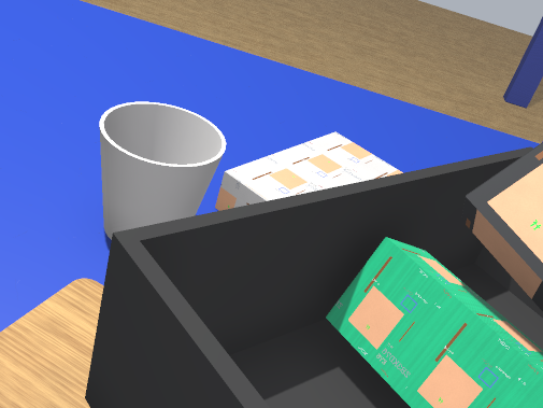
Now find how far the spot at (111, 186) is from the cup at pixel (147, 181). 3.5 centimeters
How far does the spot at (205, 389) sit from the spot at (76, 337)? 17.1 centimeters
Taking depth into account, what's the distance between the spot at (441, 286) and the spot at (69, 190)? 30.6 centimeters
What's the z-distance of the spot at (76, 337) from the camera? 41.4 centimeters
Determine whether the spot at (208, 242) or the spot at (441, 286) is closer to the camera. the spot at (208, 242)
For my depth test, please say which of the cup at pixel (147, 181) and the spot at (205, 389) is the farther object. the cup at pixel (147, 181)
